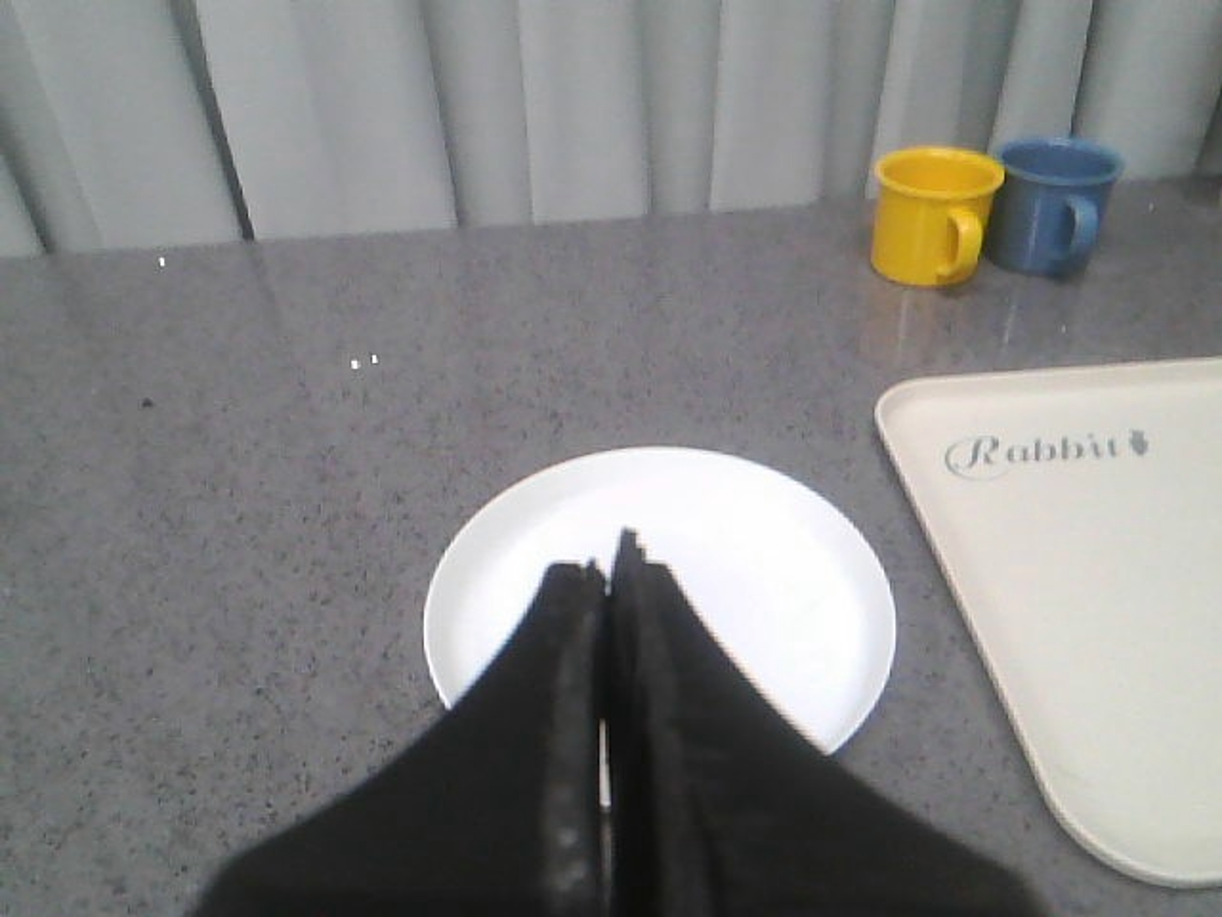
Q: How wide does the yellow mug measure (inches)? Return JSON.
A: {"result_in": 2.7}
